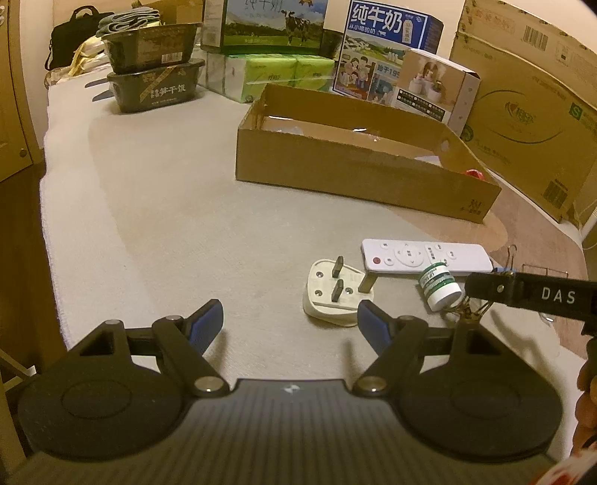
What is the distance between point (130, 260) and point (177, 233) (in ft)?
0.167

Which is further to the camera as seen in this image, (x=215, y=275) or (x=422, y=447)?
(x=215, y=275)

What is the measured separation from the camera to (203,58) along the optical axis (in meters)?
0.528

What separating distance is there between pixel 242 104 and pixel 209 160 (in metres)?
0.238

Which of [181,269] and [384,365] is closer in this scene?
[384,365]

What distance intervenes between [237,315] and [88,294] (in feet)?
0.417

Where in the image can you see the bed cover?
(168, 231)

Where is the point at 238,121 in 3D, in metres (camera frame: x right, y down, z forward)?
(-0.090, -0.196, 0.439)

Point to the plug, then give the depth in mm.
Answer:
[338,295], 184 mm

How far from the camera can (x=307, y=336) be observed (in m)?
0.189

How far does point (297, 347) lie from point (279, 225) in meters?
0.123

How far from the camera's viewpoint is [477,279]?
17.3cm

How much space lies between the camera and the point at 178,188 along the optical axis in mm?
286

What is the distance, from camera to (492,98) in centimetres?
42.7

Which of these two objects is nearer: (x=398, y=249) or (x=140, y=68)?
(x=398, y=249)

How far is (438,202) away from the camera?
0.311m

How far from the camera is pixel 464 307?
0.691ft

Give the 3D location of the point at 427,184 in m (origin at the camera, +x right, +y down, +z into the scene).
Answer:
(0.158, -0.060, 0.293)

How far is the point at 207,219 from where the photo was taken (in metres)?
0.258
